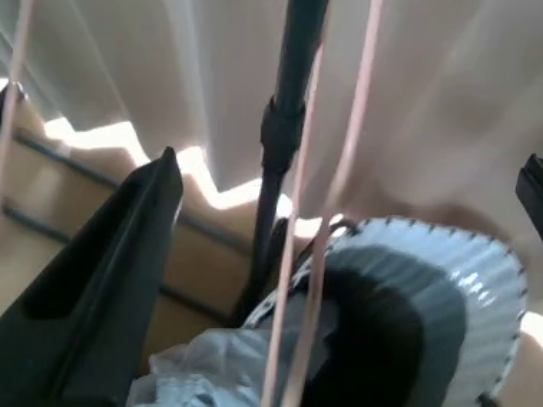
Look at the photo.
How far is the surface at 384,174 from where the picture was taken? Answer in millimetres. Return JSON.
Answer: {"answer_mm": 792}
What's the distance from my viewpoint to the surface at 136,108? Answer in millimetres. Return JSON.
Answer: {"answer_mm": 898}
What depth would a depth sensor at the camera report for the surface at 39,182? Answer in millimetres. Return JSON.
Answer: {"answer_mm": 1102}
